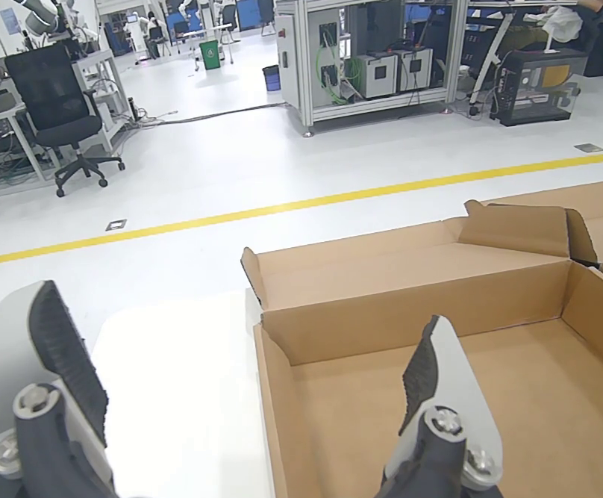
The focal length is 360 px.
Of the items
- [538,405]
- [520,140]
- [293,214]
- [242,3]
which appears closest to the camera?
[538,405]

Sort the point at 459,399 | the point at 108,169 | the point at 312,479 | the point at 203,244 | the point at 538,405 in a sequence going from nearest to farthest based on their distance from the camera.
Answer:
the point at 459,399 < the point at 312,479 < the point at 538,405 < the point at 203,244 < the point at 108,169

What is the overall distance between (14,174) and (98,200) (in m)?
1.53

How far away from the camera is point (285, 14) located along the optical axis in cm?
301.0

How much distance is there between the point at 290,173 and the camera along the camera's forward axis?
2.60 meters

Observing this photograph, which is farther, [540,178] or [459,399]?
[540,178]

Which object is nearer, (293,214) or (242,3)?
(293,214)

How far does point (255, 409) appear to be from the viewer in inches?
13.07

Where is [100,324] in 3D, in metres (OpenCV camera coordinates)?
(-0.911, 0.333, 1.474)

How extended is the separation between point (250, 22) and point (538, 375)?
22.910ft

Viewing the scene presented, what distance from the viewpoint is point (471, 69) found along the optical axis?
10.896 feet

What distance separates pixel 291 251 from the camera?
0.60 metres

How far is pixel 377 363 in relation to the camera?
0.36 metres

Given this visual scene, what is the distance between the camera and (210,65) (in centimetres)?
563.7

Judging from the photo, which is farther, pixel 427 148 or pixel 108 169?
pixel 108 169

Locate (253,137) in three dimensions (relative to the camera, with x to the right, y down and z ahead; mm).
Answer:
(-432, -992, 3295)

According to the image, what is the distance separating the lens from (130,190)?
2.67 meters

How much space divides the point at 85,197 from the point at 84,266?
3.465 ft

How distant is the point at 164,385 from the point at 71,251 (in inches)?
82.03

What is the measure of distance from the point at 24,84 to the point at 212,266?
7.615ft

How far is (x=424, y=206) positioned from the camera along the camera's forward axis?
2.08 meters

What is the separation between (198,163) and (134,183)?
536mm

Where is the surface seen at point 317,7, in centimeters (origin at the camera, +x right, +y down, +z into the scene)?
(10.5, -171.4, 276.5)
